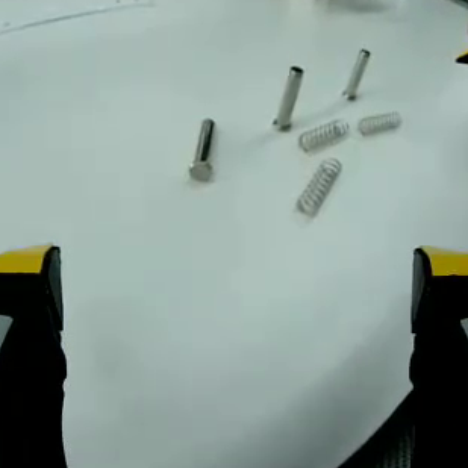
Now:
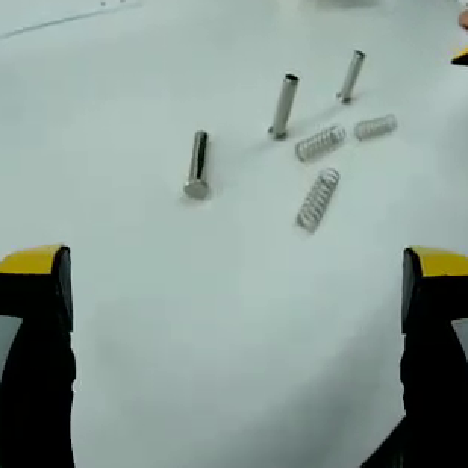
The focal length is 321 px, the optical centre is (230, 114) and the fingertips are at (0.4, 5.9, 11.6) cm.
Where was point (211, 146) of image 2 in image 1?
[217, 134]
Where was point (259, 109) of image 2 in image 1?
[265, 107]
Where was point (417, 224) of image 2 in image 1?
[418, 220]
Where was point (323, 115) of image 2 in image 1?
[327, 111]
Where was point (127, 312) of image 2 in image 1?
[125, 296]
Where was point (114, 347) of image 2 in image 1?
[110, 333]
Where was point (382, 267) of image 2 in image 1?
[386, 263]
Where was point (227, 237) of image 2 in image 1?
[228, 220]
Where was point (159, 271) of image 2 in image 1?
[159, 252]
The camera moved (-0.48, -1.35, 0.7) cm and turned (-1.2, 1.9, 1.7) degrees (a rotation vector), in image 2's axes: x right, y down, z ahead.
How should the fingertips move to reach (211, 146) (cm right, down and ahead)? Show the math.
In image 1: (217, 134)
Lens distortion: small
With the camera's turn undone = (217, 134) rotated by (1.2, -1.9, -1.7) degrees = (207, 128)
Disparity in y = 128 - 146 = -18 px
Pixels from centre = 128 - 114 = 14 px
Depth = (focal length × move down - pixels from centre × move ahead) / disparity = (321 × (-1.35) - 14 × 0.7) / (-18) = (-433.35 - 9.8) / (-18) = -443.15 / (-18) = 24.6 cm
Right of the camera = (x - centre x) × depth / focal length = (211 - 230) × 24.6 / 321 = -1.5 cm
Down from the camera = (y - centre y) × depth / focal length = (146 - 114) × 24.6 / 321 = 2.5 cm
Offset = (right, down, depth) - fingertips = (-1.5, 2.5, 24.6) - (0.4, 5.9, 11.6) = (-1.9, -3.4, 13.0) cm
Between the fingers? no
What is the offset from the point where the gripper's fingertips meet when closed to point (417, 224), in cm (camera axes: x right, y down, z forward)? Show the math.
In image 1: (418, 220)
Lens distortion: too large to triangulate
Estimated depth ≈ 21.0 cm
Right of the camera ≈ 14.7 cm
Down from the camera ≈ 8.7 cm
Offset = (right, down, depth) - fingertips = (14.7, 8.7, 21.0) - (0.4, 5.9, 11.6) = (14.3, 2.8, 9.4) cm
Between the fingers? no
